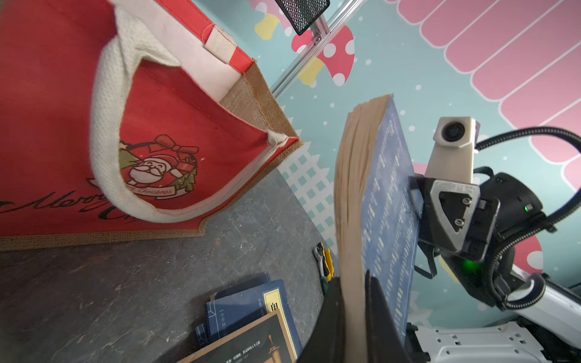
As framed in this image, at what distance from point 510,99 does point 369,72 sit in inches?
15.79

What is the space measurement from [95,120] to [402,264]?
0.671 ft

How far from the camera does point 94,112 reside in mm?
115

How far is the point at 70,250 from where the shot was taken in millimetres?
217

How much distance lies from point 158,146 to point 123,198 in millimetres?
47

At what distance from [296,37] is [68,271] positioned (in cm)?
83.2

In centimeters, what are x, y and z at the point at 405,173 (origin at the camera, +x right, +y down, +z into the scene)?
(8.2, -0.2, 14.3)

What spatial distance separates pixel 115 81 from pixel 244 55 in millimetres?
251

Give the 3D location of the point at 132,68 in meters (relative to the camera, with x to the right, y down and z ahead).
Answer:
(-0.088, -0.056, 0.113)

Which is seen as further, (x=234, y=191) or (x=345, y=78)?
(x=345, y=78)

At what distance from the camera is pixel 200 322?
0.273 m

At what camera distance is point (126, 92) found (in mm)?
119

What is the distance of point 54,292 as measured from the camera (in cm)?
19.3

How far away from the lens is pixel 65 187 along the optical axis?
0.164 m

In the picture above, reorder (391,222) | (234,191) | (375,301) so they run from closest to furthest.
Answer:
(375,301), (391,222), (234,191)

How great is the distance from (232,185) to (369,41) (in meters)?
0.727

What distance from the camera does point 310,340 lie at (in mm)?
63

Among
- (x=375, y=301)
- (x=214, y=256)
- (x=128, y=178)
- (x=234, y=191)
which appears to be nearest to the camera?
(x=375, y=301)

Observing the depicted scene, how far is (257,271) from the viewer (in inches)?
16.08

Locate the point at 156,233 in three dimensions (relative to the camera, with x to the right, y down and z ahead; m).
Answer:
(-0.185, 0.074, 0.283)

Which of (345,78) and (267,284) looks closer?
(267,284)

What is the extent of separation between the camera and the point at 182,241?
1.031 ft

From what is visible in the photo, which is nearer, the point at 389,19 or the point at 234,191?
the point at 234,191
